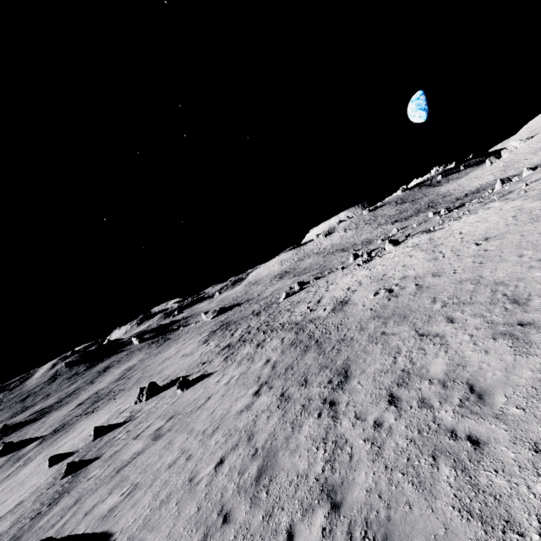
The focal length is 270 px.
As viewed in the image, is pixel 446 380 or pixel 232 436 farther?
pixel 232 436

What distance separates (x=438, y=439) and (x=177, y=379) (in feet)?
78.6

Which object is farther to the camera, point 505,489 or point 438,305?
point 438,305

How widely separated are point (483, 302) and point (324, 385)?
20.9 feet

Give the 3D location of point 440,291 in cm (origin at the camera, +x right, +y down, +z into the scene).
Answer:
(769, 93, 1221)

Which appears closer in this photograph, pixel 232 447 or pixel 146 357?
pixel 232 447

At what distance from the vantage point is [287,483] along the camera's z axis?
260 inches

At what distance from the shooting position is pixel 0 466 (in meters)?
27.0

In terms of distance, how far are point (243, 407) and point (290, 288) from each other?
4041 centimetres

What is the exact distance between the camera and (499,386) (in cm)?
605

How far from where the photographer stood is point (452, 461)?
16.8 ft

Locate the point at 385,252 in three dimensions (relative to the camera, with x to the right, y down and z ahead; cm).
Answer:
(1339, -212, 3162)

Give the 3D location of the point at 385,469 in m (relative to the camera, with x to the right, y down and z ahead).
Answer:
(2.40, 4.14, 5.63)

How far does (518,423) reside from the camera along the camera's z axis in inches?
201

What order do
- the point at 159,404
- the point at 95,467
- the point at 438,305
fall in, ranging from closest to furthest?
the point at 438,305 → the point at 95,467 → the point at 159,404

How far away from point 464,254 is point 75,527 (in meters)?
20.5

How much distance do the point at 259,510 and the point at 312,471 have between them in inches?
58.3

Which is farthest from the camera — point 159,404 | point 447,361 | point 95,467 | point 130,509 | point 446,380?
point 159,404

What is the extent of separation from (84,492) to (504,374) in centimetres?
1631

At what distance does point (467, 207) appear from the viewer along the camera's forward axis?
90.4 ft

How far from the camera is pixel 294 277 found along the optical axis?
70.1 m

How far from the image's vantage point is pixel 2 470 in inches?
1006

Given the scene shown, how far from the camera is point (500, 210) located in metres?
17.7
